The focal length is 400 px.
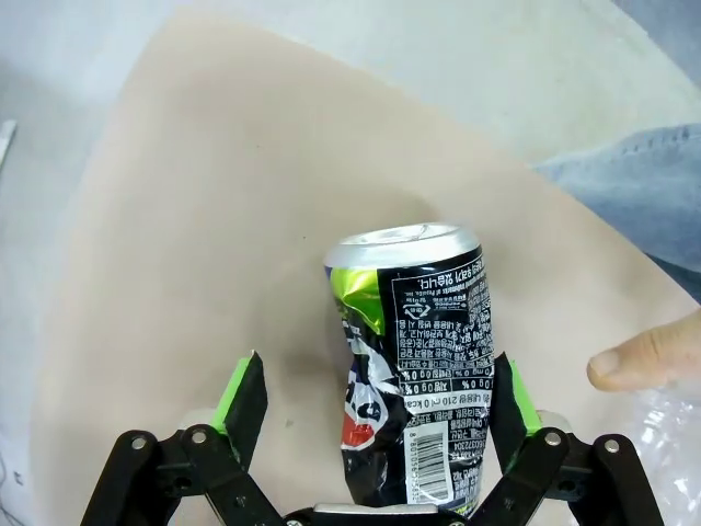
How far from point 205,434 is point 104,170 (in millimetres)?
119

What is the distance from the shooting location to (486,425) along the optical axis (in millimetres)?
119

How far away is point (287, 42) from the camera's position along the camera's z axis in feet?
0.468

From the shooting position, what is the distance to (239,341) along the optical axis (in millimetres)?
157

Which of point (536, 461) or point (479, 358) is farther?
point (479, 358)

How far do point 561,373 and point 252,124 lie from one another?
0.587ft

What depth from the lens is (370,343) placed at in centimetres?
11.7

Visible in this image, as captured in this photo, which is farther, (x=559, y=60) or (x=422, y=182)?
(x=559, y=60)

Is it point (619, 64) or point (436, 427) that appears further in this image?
point (619, 64)

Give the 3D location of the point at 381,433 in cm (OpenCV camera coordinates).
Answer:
(0.8, 5.2, 11.8)

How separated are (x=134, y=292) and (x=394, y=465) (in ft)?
0.407

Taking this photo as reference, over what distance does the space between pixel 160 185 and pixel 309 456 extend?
0.134 metres

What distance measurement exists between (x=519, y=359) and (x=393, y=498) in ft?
0.287

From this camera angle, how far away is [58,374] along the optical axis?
0.503 ft

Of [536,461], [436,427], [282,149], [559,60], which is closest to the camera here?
[536,461]

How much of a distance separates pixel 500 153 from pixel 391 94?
51mm

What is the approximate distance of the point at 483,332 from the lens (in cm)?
11.8

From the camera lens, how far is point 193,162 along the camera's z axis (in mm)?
146

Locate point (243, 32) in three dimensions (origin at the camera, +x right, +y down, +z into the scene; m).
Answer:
(-0.046, -0.098, 0.140)

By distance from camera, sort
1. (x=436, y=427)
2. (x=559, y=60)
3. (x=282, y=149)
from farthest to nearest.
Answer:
(x=559, y=60) > (x=282, y=149) > (x=436, y=427)

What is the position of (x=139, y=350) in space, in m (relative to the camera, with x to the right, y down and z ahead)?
(-0.095, 0.036, 0.155)

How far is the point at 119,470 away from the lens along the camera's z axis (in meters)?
0.076

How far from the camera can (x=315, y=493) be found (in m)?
0.170
